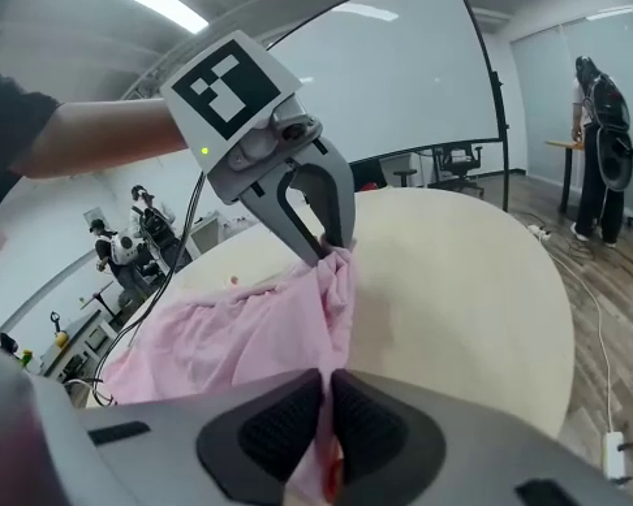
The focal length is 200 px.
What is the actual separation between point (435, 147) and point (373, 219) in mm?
756

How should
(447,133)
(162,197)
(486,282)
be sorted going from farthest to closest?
1. (162,197)
2. (447,133)
3. (486,282)

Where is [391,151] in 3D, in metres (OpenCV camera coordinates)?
(0.393, -0.554, 0.966)

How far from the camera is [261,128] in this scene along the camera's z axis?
14.0cm

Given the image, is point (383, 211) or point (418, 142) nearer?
point (383, 211)

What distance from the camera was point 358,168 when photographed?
5.167ft

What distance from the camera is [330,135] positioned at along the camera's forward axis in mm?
1092

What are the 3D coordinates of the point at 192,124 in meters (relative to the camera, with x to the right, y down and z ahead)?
(-0.078, -0.083, 0.103)

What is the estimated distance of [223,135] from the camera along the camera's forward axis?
120 millimetres

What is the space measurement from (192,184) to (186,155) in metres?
0.532

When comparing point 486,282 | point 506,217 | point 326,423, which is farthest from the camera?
point 506,217

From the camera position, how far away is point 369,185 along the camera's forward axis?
1564 mm

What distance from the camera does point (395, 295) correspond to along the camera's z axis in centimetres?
20.5

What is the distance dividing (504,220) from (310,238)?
1.117ft

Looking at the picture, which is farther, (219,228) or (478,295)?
(219,228)

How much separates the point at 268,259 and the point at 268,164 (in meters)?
0.301

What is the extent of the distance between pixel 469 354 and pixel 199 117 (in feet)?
0.831

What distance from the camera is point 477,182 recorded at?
8.670 feet

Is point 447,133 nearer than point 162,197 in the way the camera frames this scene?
Yes

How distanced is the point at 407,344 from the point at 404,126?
1086mm

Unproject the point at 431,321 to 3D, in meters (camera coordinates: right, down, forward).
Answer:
(0.107, 0.063, 0.157)

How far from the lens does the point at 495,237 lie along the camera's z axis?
8.97 inches

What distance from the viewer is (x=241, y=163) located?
146 mm
